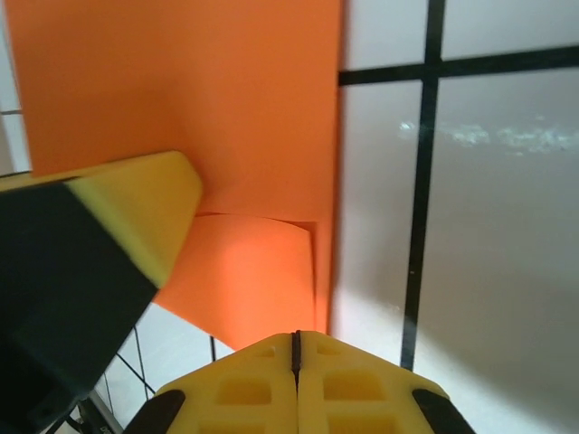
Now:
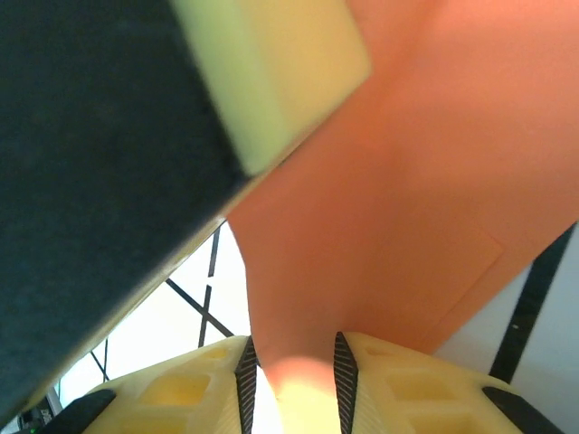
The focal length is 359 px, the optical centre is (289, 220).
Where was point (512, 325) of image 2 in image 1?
[410, 272]
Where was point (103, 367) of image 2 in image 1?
[141, 375]
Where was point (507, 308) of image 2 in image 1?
[405, 259]
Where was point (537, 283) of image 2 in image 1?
[418, 237]
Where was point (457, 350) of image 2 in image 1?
[382, 298]
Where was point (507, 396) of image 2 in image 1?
on the gripper
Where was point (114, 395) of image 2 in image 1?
on the gripper
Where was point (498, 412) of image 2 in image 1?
on the gripper
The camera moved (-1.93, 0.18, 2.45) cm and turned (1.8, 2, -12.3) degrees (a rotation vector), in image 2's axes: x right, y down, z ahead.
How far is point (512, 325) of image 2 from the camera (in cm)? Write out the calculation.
Same point in image 1: (410, 272)
Lens distortion: small
With the camera's turn undone = (410, 272) rotated by (-1.8, -2, 12.3) degrees = (382, 306)
Disparity in x = 382 - 512 = -130 px
Pixels from centre = 382 - 289 = 93 px
Depth = (focal length * move right - pixels from centre * move ahead) / disparity = (359 * (-1.93) - 93 * 2.45) / (-130) = (-692.87 - 227.85) / (-130) = -920.72 / (-130) = 7.1 cm
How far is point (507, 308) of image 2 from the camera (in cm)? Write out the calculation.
Same point in image 1: (405, 259)
Lens distortion: small
With the camera's turn undone = (405, 259) rotated by (-1.8, -2, 12.3) degrees = (380, 292)
Disparity in x = 380 - 507 = -127 px
Pixels from centre = 380 - 289 = 91 px
Depth = (focal length * move right - pixels from centre * move ahead) / disparity = (359 * (-1.93) - 91 * 2.45) / (-127) = (-692.87 - 222.95) / (-127) = -915.82 / (-127) = 7.2 cm
